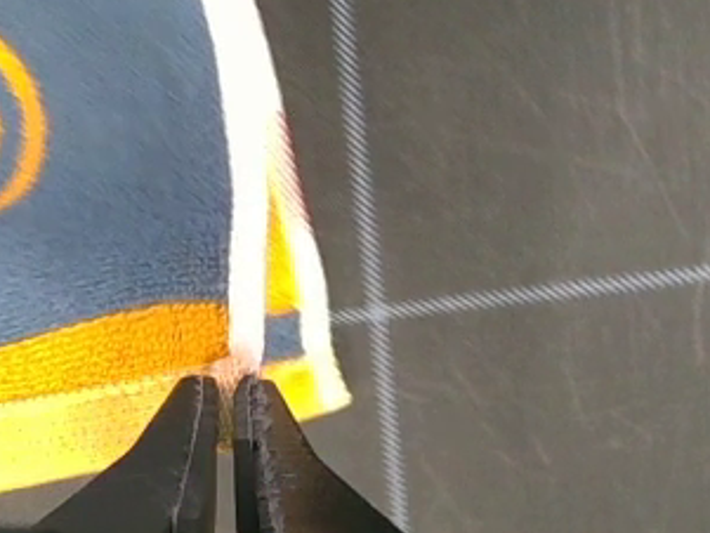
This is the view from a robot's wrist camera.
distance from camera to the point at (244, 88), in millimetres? 191 mm
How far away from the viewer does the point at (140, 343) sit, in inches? 7.8 in
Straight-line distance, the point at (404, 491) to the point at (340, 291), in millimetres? 51 mm
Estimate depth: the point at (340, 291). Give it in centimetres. 21.2 cm
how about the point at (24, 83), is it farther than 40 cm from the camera no
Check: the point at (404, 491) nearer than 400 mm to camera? yes
